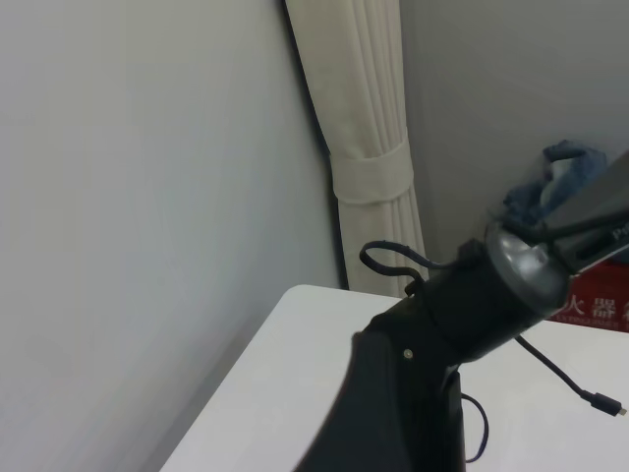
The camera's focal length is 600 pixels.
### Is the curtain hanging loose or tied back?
The curtain is gathered and tied back with a band.

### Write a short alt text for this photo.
A black robotic device with cables is in front of a white table, with a tied cream curtain and pale walls behind.

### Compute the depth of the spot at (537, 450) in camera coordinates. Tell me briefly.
The spot at (537, 450) sits 80.9 cm from the camera.

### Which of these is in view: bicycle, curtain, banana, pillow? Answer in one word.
Curtain

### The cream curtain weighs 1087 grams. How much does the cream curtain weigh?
The cream curtain weighs 1087 grams.

